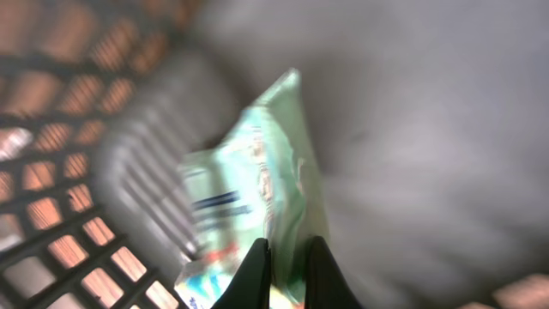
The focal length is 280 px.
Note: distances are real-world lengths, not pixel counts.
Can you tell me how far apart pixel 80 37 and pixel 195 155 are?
9.7 cm

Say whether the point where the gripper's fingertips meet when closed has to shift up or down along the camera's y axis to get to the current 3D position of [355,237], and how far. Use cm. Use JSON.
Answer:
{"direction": "down", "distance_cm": 2.1}

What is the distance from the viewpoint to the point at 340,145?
0.562 feet

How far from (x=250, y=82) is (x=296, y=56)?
3.2 cm

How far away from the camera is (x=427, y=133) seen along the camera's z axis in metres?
0.158

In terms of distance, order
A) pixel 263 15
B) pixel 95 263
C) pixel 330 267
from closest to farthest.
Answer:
pixel 330 267 < pixel 263 15 < pixel 95 263

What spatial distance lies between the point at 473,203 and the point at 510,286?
0.047m

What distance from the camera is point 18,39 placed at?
0.331 feet

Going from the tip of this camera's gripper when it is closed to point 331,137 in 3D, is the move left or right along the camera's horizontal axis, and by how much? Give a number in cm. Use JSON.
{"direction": "right", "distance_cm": 3.5}

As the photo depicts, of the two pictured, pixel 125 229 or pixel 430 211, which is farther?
pixel 125 229

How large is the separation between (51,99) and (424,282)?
0.238m

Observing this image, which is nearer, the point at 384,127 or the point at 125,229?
the point at 384,127

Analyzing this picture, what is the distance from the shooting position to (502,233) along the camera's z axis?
16.1cm

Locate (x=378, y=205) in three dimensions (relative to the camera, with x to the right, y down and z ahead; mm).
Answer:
(65, 32, 176)

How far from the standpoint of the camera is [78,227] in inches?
7.53

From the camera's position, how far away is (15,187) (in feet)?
0.518

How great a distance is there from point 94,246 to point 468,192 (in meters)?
0.245

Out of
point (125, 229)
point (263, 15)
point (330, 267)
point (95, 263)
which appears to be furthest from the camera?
point (125, 229)

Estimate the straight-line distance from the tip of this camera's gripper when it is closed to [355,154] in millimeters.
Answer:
97

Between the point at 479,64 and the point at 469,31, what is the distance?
1.8cm

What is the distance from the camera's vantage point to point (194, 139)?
0.193 meters

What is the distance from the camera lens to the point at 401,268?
0.183 m

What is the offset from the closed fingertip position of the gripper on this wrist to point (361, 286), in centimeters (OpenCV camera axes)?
(6.0, 5.7, 9.7)

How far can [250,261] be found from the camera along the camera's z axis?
7.3 centimetres

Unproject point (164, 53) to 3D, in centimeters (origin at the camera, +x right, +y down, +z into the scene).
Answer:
(-6.7, -6.0, 16.5)

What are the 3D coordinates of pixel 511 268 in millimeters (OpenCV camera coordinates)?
(135, 65, 158)
